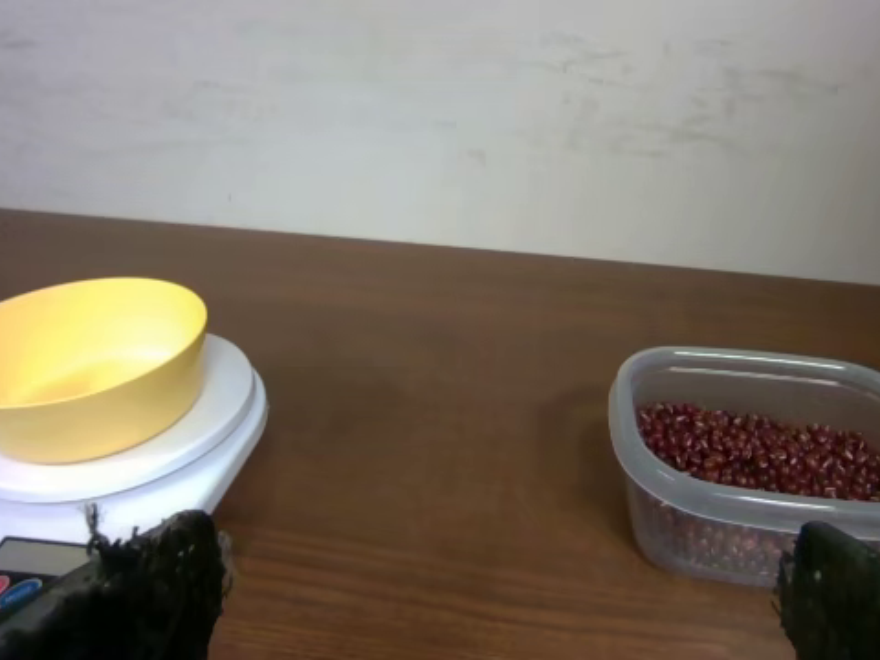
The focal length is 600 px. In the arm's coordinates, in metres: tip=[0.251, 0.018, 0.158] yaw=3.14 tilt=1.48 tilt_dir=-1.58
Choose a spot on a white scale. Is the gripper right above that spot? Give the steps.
White scale: at (39, 495)
Going straight down, the gripper lands: below the picture
Offset right in the picture ≈ -0.212 m
Offset up in the picture ≈ 0.132 m
Picture right, in the arm's axes = (cos(yaw), sin(yaw)) = (cos(3.14), sin(3.14)) = (-1.000, 0.002)
Picture up, in the arm's axes = (-sin(yaw), cos(yaw)) = (-0.002, -1.000)
Move = offset right · picture right + offset up · picture up = -0.212 · (-1.000, 0.002) + 0.132 · (-0.002, -1.000) = (0.212, -0.132) m
New position = tip + move = (0.251, 0.018) + (0.212, -0.132) = (0.463, -0.114) m
Length of the move = √(0.212² + (-0.132)²) = 0.250 m
Lined up (within 0.02 m)? 0.250 ≥ 0.02, so no
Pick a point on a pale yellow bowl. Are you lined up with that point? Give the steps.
Pale yellow bowl: at (70, 363)
Going straight down, the gripper lands: below the picture
Offset right in the picture ≈ -0.246 m
Offset up in the picture ≈ 0.216 m
Picture right, in the arm's axes = (cos(yaw), sin(yaw)) = (cos(3.14), sin(3.14)) = (-1.000, 0.002)
Picture up, in the arm's axes = (-sin(yaw), cos(yaw)) = (-0.002, -1.000)
Move = offset right · picture right + offset up · picture up = -0.246 · (-1.000, 0.002) + 0.216 · (-0.002, -1.000) = (0.246, -0.216) m
New position = tip + move = (0.251, 0.018) + (0.246, -0.216) = (0.497, -0.198) m
Length of the move = √(0.246² + (-0.216)²) = 0.327 m
Lined up (within 0.02 m)? 0.327 ≥ 0.02, so no
